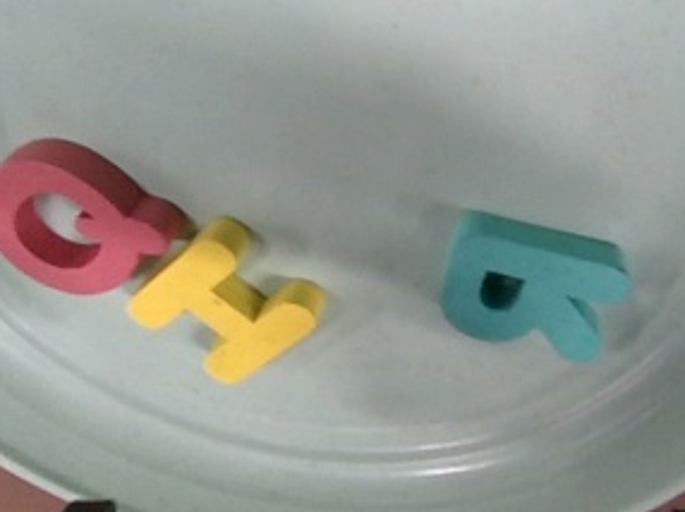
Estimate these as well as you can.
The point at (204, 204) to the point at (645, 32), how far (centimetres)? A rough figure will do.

9cm

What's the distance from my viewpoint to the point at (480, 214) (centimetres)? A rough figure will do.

18cm

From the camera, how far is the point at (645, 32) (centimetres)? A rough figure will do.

15cm

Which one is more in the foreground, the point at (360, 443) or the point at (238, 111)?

The point at (238, 111)

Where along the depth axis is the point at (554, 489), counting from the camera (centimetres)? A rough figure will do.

19cm

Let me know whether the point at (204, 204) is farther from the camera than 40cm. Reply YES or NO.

NO

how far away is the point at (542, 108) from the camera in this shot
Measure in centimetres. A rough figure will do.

16cm

